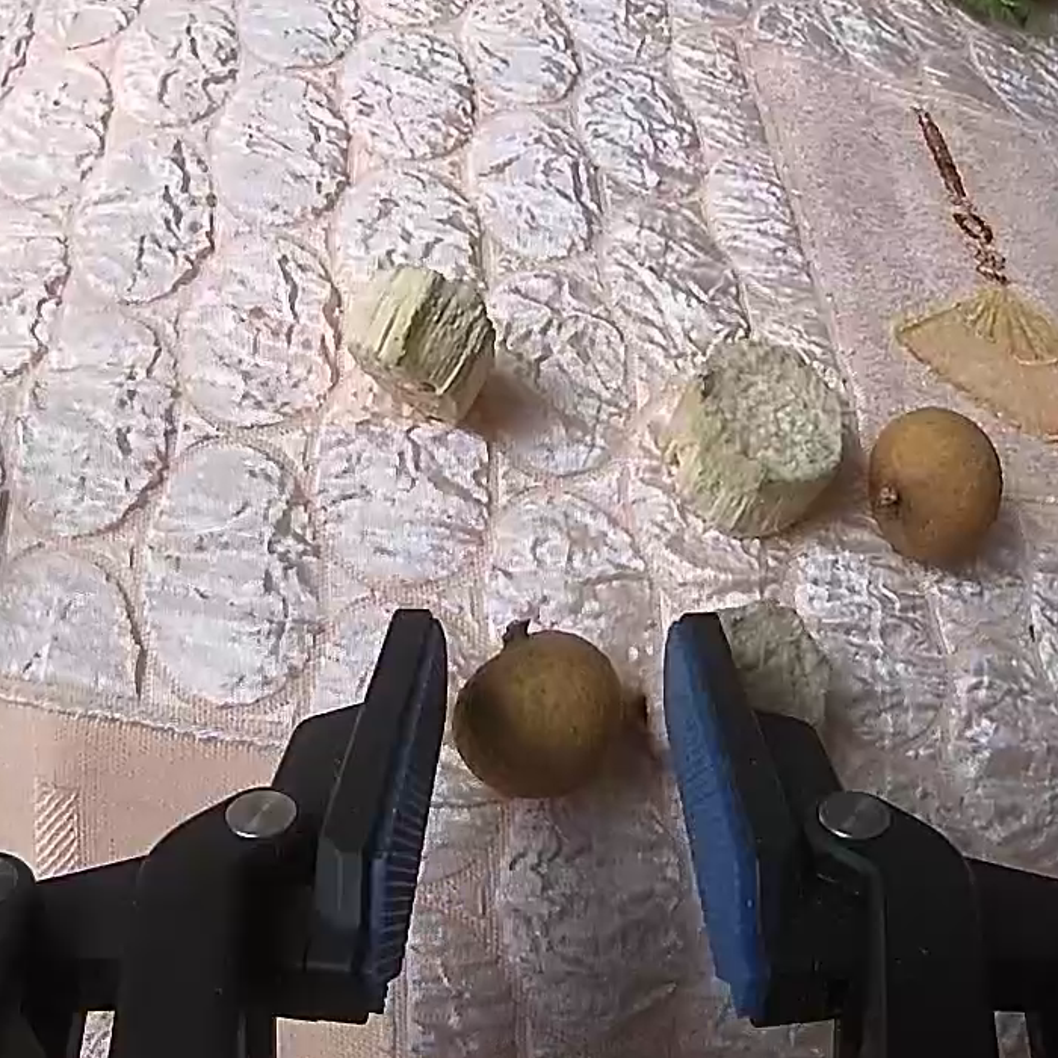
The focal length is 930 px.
Which half of a non-mirrored copy of this photo contains the brown round fruit at (x=936, y=467), right or left? Right.
In a mirror-image copy of this photo, is the tan round fruit at (x=541, y=706) to the right or left of the brown round fruit at (x=936, y=467)? Right.
